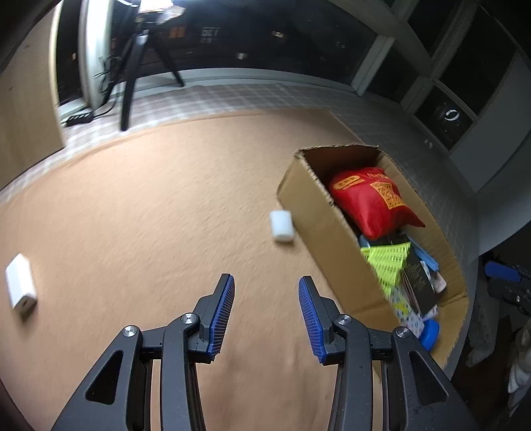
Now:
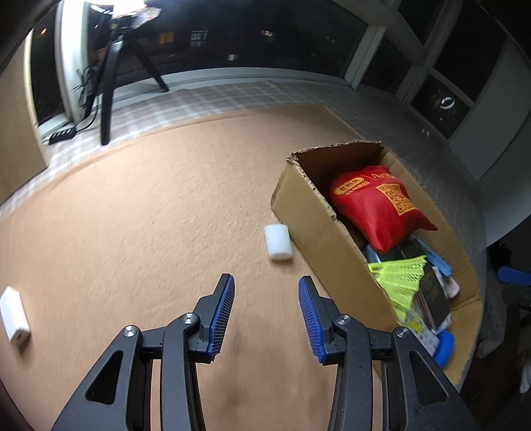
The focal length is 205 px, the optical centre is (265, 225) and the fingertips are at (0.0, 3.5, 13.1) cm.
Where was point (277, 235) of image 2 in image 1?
[281, 220]
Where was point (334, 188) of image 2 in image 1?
[333, 184]
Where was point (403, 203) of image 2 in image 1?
[393, 199]
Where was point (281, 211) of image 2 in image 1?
[286, 200]
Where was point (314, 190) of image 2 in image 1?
[316, 181]
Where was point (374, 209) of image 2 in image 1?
[367, 203]
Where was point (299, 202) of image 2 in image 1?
[302, 193]
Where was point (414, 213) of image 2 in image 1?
[402, 208]
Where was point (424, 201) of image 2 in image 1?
[416, 202]
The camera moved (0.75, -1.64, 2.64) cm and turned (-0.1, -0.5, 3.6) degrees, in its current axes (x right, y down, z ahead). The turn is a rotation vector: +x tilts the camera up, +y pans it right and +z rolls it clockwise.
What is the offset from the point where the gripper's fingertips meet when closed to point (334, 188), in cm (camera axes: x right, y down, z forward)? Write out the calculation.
Same point in image 1: (333, 184)
Lens distortion: small
Corrected for the turn = (333, 184) rotated by (0.1, 0.5, -3.6) degrees = (332, 179)
Parallax in y = 179 - 188 = -9 px, too small to triangulate
Estimated depth ~ 21.5 cm
Right of the camera ~ 7.6 cm
Down from the camera ~ -4.1 cm
Offset = (right, down, depth) - fingertips = (7.6, -4.1, 21.5) - (0.0, 3.5, 13.1) = (7.6, -7.6, 8.4) cm
Would closing now pinch that exact spot? no
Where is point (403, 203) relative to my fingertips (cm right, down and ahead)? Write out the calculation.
Same point in image 1: (393, 199)
Lens distortion: too large to triangulate
Estimated depth ~ 16.8 cm
Right of the camera ~ 13.7 cm
Down from the camera ~ -2.2 cm
Offset = (right, down, depth) - fingertips = (13.7, -2.2, 16.8) - (0.0, 3.5, 13.1) = (13.7, -5.7, 3.7) cm
Would closing now pinch that exact spot? no
